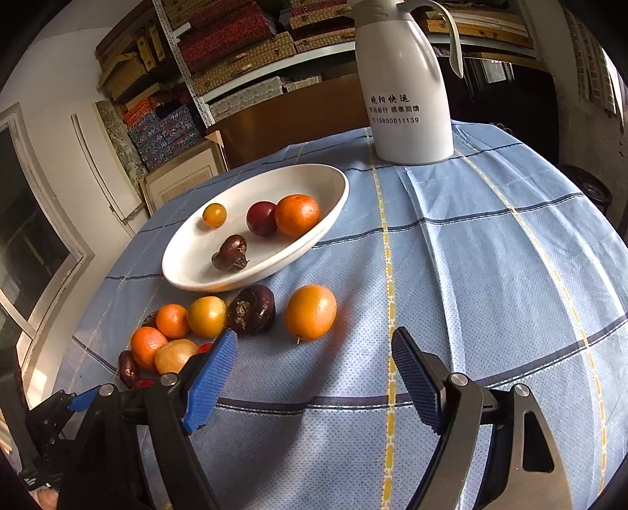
Of the pair the blue checked cloth located at 491,255 and the white oval plate located at 188,271, the one farther out is the white oval plate.
Of the pair the dark fruit located at 252,309 and the white thermos jug located at 406,86, the one farther out is the white thermos jug.
Of the pair the spot at pixel 293,474 and the spot at pixel 471,307, the one farther out is the spot at pixel 471,307.
Of the pair the spot at pixel 234,121 and the spot at pixel 375,302, the one farther out is the spot at pixel 234,121.
Of the pair the spot at pixel 330,364 and the spot at pixel 426,144, the one farther out is the spot at pixel 426,144.
Relative to the camera, the spot at pixel 291,192 sits at a depth of 13.8 in.
